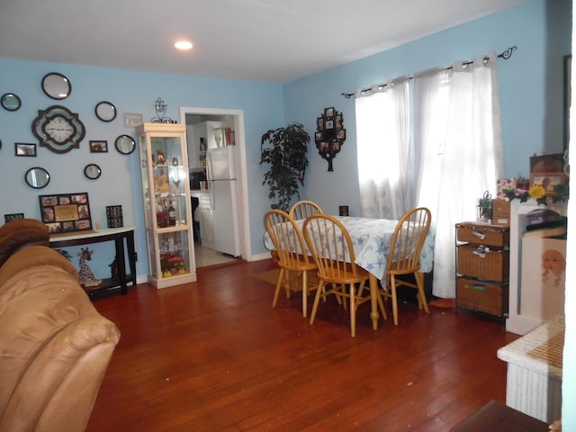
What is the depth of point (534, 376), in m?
1.139
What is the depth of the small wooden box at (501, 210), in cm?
296.7
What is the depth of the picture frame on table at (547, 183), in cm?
274.2
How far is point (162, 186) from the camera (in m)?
4.605
